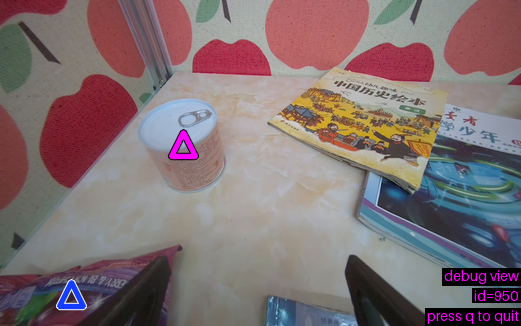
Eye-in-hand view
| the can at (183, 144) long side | 94 mm |
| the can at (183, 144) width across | 64 mm |
